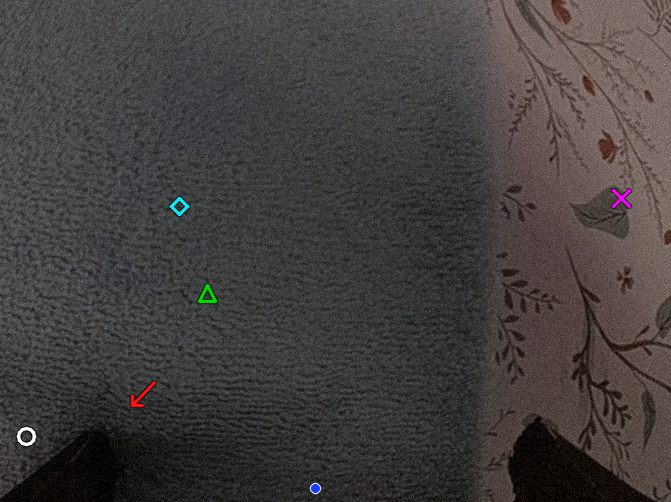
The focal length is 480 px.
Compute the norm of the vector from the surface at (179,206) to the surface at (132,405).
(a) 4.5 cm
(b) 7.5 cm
(a)
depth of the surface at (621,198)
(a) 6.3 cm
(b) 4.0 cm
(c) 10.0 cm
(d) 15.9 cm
(d)
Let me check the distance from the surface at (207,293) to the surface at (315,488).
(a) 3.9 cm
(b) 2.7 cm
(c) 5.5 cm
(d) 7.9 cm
(c)
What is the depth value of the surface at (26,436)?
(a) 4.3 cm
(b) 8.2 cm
(b)
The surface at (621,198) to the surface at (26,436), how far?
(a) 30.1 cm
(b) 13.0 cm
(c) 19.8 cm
(c)
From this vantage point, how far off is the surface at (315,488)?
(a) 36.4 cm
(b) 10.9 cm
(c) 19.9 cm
(b)
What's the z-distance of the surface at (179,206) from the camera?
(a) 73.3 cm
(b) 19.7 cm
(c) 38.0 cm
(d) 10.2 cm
(d)
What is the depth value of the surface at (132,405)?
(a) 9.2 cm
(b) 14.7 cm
(a)
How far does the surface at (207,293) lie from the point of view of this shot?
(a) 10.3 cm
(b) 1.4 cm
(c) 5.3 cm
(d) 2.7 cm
(a)
